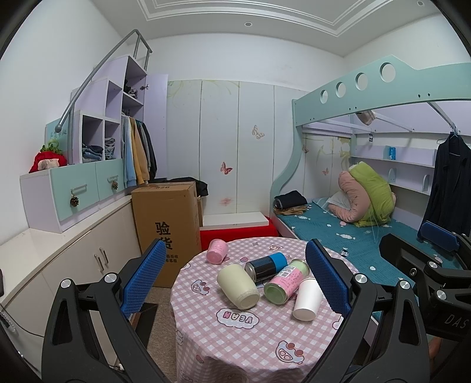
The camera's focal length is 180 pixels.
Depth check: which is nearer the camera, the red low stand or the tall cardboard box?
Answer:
the tall cardboard box
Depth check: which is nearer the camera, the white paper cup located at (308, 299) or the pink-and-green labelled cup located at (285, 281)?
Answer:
the white paper cup
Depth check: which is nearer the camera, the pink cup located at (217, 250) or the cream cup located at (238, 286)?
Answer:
the cream cup
